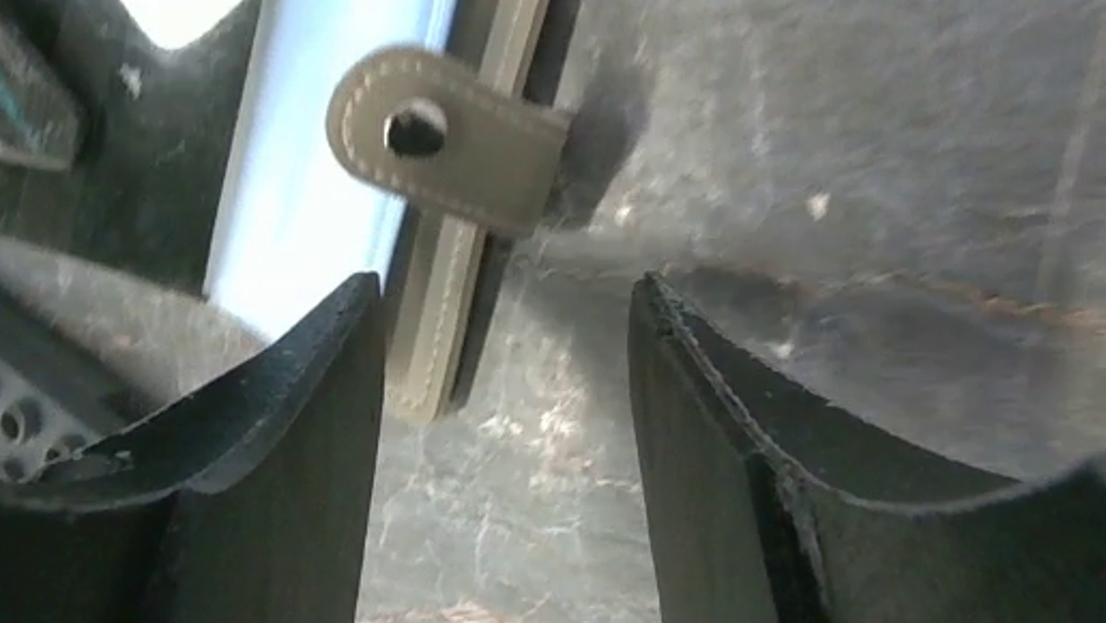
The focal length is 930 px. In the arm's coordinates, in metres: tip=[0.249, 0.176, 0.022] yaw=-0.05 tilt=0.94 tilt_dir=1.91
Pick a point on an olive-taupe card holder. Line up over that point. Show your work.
Olive-taupe card holder: at (471, 187)
Where the gripper would land: (554, 275)
Offset right in the picture ≈ -0.002 m
Offset up in the picture ≈ 0.016 m
Picture right, in the arm's axes = (cos(yaw), sin(yaw)) = (cos(-0.05), sin(-0.05)) = (0.999, -0.050)
Picture up, in the arm's axes = (-sin(yaw), cos(yaw)) = (0.050, 0.999)
Move = offset right · picture right + offset up · picture up = -0.002 · (0.999, -0.050) + 0.016 · (0.050, 0.999) = (-0.001, 0.016) m
Target = tip + move = (0.249, 0.176) + (-0.001, 0.016) = (0.248, 0.192) m
Length of the move = √((-0.001)² + 0.016²) = 0.016 m
Lined up to begin with (within 0.02 m)? 0.016 < 0.02, so yes
